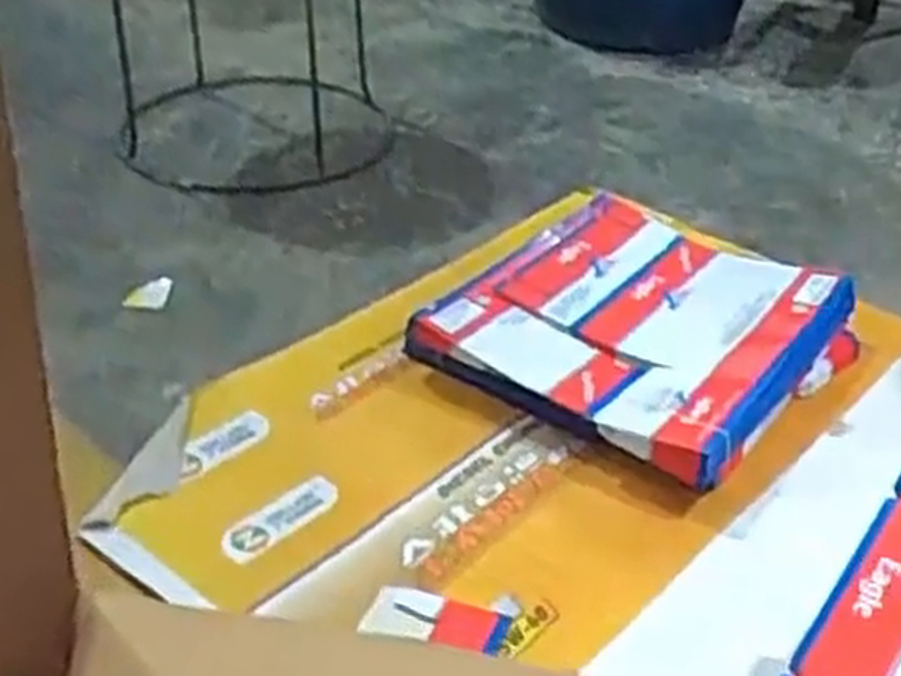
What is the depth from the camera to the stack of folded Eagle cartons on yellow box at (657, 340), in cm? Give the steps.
Edge pixels: (406, 351), (854, 286)
Actual size across the line of sight ≈ 45.2 cm
Size in pixels = √((854 − 406)² + (351 − 286)²) = 453 px
Focal length ≈ 1190 px
Depth = focal length × actual size / size in pixels = 1190 × 45.2 / 453 = 118.7 cm
